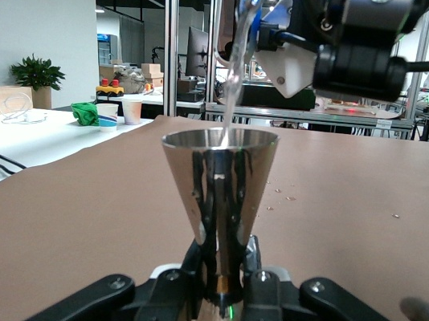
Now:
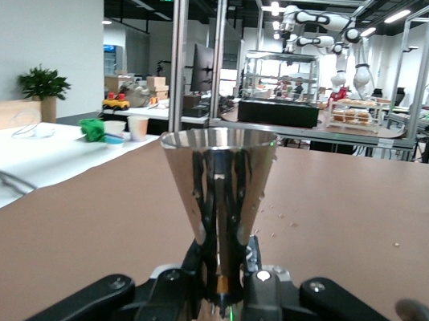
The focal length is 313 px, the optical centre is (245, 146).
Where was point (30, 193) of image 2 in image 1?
[19, 173]
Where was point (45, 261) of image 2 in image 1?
[32, 235]
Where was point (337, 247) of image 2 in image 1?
[335, 218]
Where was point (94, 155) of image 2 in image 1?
[87, 137]
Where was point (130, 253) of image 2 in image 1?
[121, 227]
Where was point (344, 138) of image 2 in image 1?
[342, 120]
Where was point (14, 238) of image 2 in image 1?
[1, 215]
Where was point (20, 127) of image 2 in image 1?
[11, 113]
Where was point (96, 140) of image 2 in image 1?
[89, 123]
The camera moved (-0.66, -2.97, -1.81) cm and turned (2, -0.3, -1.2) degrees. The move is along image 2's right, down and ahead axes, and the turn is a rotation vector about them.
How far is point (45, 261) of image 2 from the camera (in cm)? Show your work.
In image 1: (32, 235)
Lens distortion: small
Corrected for the turn = (32, 235) rotated by (-2, 0.3, 1.2) degrees = (30, 242)
Shift in y = 242 - 261 = -19 px
Pixels from centre = 242 - 146 = 96 px
Depth = (focal length · move down - pixels from centre · move ahead) / shift = (313 · (-2.97) - 96 · (-1.81)) / (-19) = (-929.61 - (-173.76)) / (-19) = -755.85 / (-19) = 39.8 cm
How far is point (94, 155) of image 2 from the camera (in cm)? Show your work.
In image 1: (87, 137)
Lens distortion: small
Corrected for the turn = (87, 137) rotated by (-2, 0.3, 1.2) degrees = (89, 145)
Shift in y = 145 - 155 = -10 px
Pixels from centre = 145 - 146 = -1 px
Depth = (focal length · move down - pixels from centre · move ahead) / shift = (313 · (-2.97) - (-1) · (-1.81)) / (-10) = (-929.61 - 1.81) / (-10) = -931.42 / (-10) = 93.1 cm
